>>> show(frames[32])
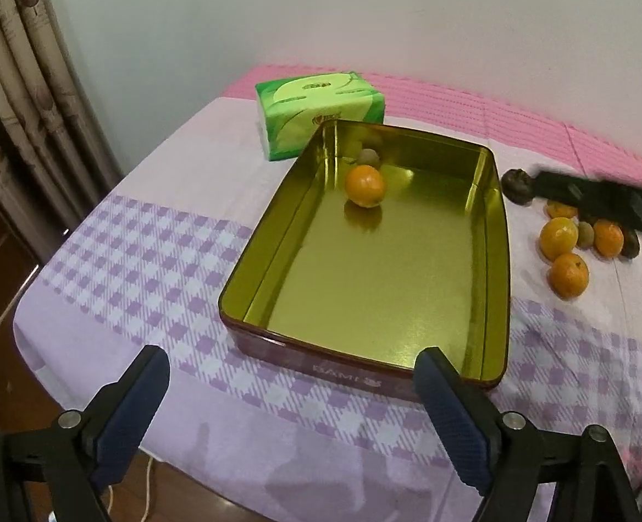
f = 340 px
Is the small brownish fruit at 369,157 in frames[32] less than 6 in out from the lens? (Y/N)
N
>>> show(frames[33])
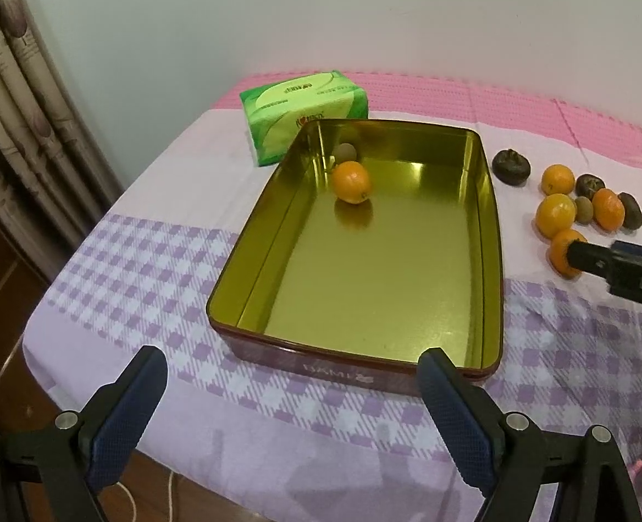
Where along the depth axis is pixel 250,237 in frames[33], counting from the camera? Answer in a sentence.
Pixel 250,237 in frames[33] has a depth from the camera of 9.7 in.
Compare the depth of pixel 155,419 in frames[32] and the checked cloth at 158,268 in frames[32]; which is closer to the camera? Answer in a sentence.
For pixel 155,419 in frames[32] versus the checked cloth at 158,268 in frames[32], closer to the camera is pixel 155,419 in frames[32].
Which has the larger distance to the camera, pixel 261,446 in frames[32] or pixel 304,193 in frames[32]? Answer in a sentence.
Of pixel 261,446 in frames[32] and pixel 304,193 in frames[32], the one with the larger depth is pixel 304,193 in frames[32].
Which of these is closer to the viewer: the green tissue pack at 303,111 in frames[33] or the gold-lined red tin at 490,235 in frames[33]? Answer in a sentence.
Checking the green tissue pack at 303,111 in frames[33] against the gold-lined red tin at 490,235 in frames[33], the one with less depth is the gold-lined red tin.
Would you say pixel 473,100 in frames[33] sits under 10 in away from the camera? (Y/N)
N
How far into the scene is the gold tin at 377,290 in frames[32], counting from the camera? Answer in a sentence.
Measured from the camera, the gold tin at 377,290 in frames[32] is 10.1 in away.
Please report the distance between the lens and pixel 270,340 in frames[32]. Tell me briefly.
Pixel 270,340 in frames[32] sits 7.4 in from the camera.
